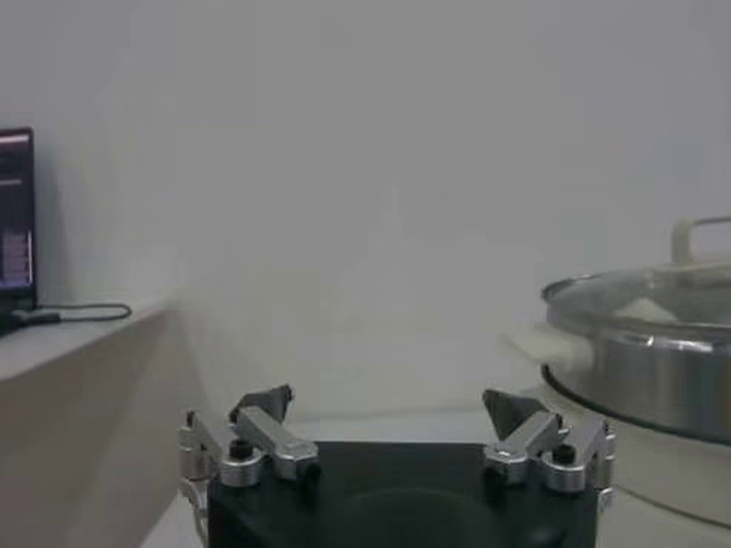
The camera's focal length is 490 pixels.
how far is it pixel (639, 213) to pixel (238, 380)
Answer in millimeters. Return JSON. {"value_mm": 646}
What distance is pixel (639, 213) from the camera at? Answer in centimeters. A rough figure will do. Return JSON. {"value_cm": 71}
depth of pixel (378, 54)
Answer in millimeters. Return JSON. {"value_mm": 707}
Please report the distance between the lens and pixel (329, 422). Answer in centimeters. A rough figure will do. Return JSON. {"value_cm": 73}
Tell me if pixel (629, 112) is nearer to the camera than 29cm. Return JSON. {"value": false}
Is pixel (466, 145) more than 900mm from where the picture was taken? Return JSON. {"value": false}
